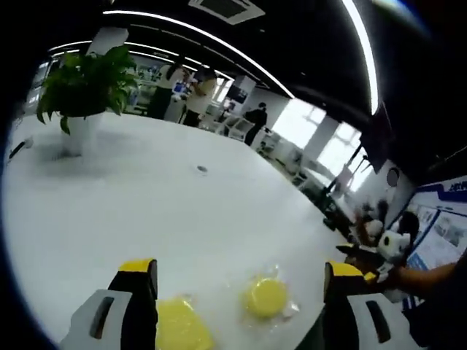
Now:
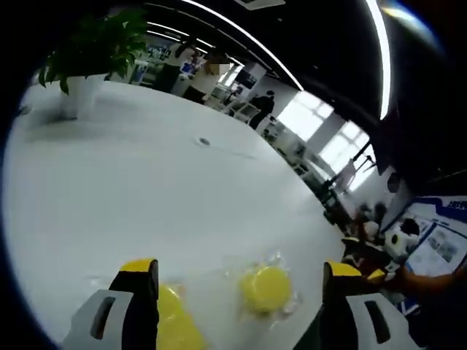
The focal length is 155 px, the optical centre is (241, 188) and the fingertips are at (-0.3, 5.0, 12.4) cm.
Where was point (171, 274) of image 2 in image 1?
[178, 289]
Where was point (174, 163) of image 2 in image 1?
[176, 194]
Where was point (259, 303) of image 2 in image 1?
[259, 310]
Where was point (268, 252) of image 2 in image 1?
[267, 264]
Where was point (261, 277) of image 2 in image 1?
[260, 288]
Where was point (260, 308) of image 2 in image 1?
[261, 313]
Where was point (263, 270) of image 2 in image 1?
[262, 282]
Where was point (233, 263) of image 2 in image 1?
[235, 277]
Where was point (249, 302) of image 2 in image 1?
[250, 309]
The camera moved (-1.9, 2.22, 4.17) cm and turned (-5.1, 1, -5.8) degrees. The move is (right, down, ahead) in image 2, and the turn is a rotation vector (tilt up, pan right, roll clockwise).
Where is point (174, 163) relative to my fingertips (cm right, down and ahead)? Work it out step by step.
In image 1: (176, 194)
Lens distortion: too large to triangulate
Depth ≈ 32.0 cm
Right of the camera ≈ -15.1 cm
Down from the camera ≈ -5.7 cm
Offset = (right, down, depth) − fingertips = (-15.1, -5.7, 32.0) − (-0.3, 5.0, 12.4) = (-14.8, -10.7, 19.6) cm
Between the fingers? no
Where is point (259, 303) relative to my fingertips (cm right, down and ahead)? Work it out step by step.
In image 1: (259, 310)
Lens distortion: too large to triangulate
Depth ≈ 16.8 cm
Right of the camera ≈ 2.5 cm
Down from the camera ≈ 15.7 cm
Offset = (right, down, depth) − fingertips = (2.5, 15.7, 16.8) − (-0.3, 5.0, 12.4) = (2.8, 10.7, 4.4) cm
Between the fingers? no
